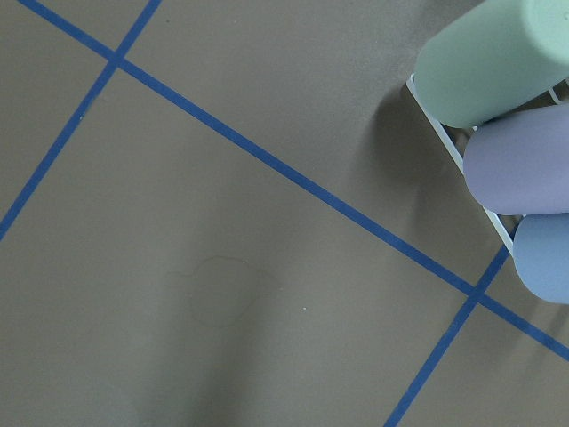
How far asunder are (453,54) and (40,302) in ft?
1.323

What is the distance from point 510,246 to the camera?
1.211 ft

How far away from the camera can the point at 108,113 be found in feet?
1.263

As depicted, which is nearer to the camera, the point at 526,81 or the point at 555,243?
the point at 526,81

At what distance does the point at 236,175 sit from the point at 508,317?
282 mm

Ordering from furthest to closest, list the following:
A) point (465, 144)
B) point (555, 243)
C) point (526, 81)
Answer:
point (465, 144), point (555, 243), point (526, 81)

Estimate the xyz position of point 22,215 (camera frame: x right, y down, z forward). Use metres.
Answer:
(-0.246, 0.003, 0.384)

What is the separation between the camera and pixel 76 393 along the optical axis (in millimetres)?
379

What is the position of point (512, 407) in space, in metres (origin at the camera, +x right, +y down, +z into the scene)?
(0.208, 0.179, 0.373)

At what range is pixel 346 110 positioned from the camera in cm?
38.1

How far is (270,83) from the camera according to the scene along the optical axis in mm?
383

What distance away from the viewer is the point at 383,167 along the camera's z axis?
1.246 ft

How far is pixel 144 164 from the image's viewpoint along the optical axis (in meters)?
0.383

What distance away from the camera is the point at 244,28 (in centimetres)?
38.4

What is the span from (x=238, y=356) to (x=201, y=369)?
37 millimetres

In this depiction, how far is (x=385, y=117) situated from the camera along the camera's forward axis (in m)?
0.381

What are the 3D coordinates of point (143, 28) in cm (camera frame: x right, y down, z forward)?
(-13.3, -17.4, 38.6)

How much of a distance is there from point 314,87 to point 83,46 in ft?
0.728

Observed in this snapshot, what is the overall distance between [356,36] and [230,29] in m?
0.118

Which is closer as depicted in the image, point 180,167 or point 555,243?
point 555,243

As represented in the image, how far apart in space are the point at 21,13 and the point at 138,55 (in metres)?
0.120

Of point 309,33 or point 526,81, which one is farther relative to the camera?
point 309,33

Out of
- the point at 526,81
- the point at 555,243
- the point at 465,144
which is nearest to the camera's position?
the point at 526,81
